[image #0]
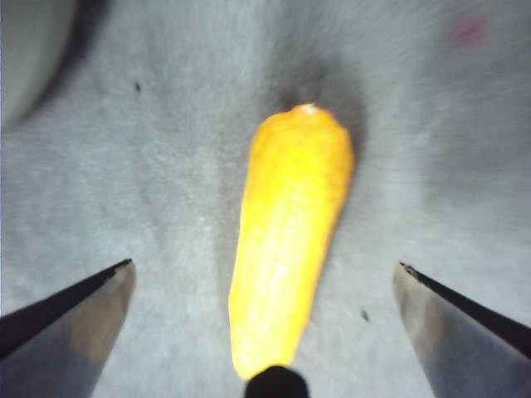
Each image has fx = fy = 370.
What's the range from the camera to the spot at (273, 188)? 6.2 inches
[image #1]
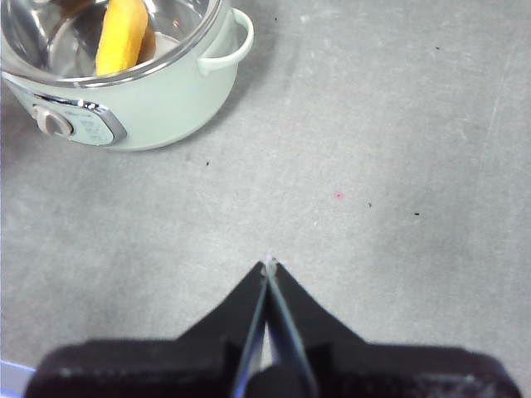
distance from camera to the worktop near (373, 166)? 17.7 inches
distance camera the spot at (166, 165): 17.6 inches
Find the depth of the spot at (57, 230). 16.4 inches
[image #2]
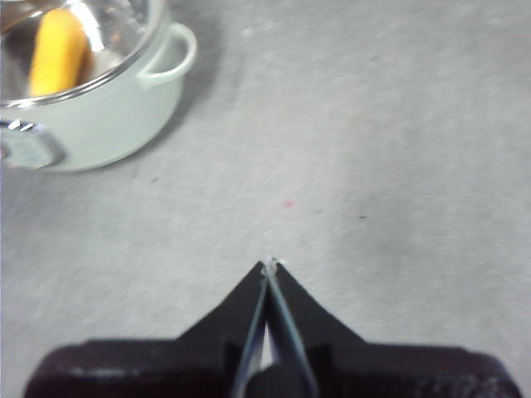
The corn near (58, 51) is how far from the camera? 15.4 inches
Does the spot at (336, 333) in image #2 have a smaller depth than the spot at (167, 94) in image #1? yes
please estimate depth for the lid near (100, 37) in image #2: 18.1 inches
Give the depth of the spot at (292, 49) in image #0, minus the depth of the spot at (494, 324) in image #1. -8.1 inches
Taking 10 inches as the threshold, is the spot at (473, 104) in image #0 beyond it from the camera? no
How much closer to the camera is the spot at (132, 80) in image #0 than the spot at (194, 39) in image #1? 5.4 inches
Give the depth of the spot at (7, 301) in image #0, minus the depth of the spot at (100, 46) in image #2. -7.1 inches
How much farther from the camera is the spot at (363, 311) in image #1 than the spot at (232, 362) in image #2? 12.7 inches
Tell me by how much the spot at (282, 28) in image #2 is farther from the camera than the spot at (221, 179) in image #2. 4.0 inches
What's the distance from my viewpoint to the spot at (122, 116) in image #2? 14.6 inches
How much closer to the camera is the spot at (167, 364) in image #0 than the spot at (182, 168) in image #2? 8.2 inches
